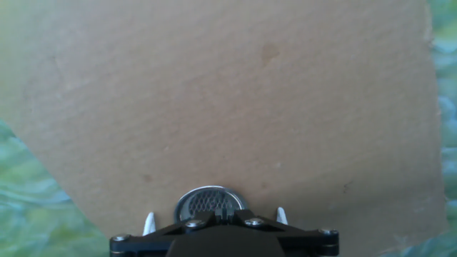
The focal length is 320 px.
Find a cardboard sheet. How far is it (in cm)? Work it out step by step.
Position in the image: (262, 97)
Opposite edges: (13, 128), (437, 128)
Size in the image = 437 - 13 = 424 px
Physical size ≈ 31.5 cm
Distance = focal length × physical size / size in the image = 320 × 31.5 / 424 = 23.8 cm
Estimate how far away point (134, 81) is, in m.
0.21
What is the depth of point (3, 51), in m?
0.20
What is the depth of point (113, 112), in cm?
22.4
